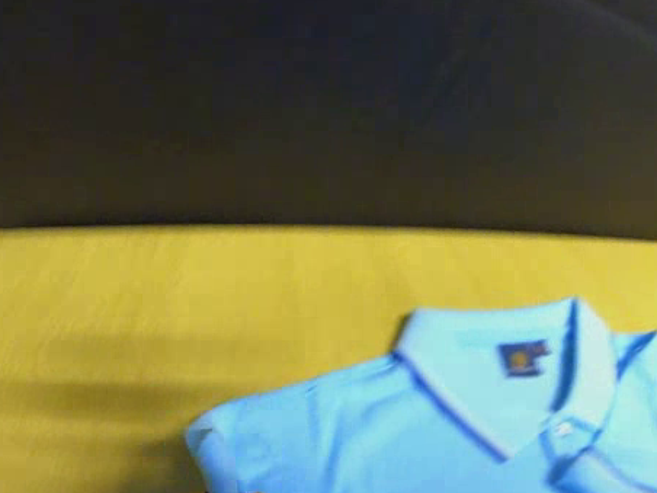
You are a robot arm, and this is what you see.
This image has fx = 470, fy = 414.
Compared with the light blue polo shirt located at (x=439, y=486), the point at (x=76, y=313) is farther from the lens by 5.4 cm.
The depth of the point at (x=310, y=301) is 29.5 cm.
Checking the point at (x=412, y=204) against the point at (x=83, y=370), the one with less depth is the point at (x=83, y=370).
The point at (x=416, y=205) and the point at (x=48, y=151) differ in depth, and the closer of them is the point at (x=48, y=151).
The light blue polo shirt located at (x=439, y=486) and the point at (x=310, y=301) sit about 14.9 cm from each other.
